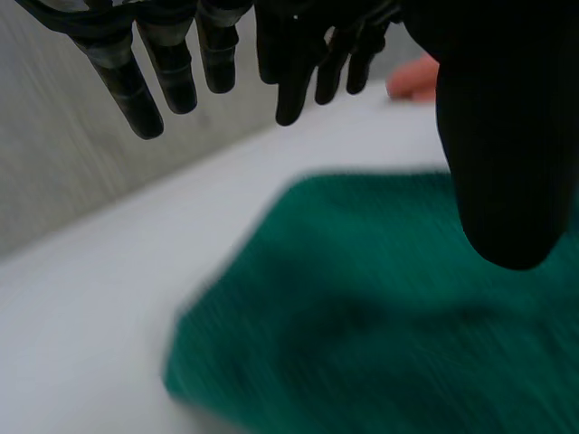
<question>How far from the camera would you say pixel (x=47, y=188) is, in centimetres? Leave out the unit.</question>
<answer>56.2</answer>
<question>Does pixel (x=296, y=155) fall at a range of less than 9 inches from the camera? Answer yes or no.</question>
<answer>no</answer>
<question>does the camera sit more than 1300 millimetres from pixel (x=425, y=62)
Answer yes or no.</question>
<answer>no</answer>
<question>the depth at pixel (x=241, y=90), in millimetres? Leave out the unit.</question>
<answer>725</answer>
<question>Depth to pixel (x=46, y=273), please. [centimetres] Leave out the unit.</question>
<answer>42.5</answer>
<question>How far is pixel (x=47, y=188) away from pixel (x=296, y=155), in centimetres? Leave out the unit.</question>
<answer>40.1</answer>
